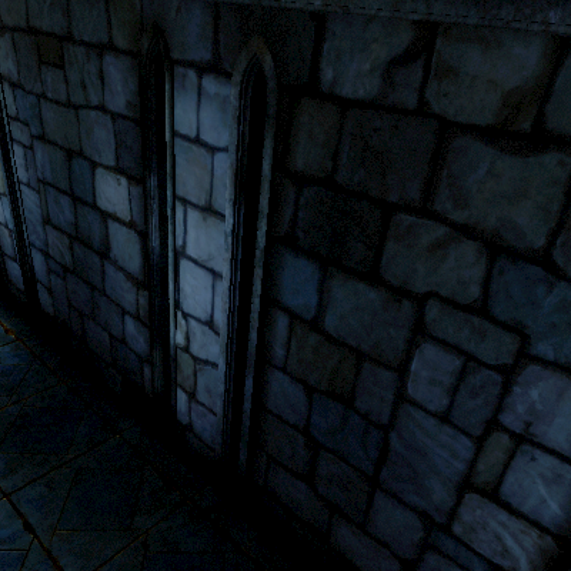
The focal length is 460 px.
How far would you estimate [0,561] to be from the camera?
3.58 m

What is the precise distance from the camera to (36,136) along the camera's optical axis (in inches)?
190

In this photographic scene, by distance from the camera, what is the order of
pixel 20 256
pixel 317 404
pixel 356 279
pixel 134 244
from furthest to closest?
1. pixel 20 256
2. pixel 134 244
3. pixel 317 404
4. pixel 356 279

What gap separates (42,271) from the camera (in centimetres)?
578

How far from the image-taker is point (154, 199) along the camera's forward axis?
3.79 meters

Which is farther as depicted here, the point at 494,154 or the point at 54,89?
the point at 54,89

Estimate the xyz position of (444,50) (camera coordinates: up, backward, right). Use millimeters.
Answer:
(1019, -1977, 700)

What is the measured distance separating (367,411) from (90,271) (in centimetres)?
339

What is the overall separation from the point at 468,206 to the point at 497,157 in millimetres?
241

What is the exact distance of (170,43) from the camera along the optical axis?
312 cm

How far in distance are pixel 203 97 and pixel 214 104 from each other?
0.11 meters

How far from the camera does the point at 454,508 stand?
2617mm

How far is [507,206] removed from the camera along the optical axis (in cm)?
197

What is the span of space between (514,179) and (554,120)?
0.26 metres

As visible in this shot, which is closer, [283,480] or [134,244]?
[283,480]

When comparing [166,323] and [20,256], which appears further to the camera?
[20,256]

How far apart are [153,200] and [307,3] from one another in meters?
2.00

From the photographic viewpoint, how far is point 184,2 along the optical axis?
2938mm

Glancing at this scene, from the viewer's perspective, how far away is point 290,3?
241 cm

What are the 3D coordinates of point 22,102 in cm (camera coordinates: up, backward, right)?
(183, -481, -261)

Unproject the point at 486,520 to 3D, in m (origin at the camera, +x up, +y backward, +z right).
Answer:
(-1.34, -2.49, 1.15)

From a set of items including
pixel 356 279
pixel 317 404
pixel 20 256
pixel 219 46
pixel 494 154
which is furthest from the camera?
pixel 20 256

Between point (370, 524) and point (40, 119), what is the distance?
4.68m
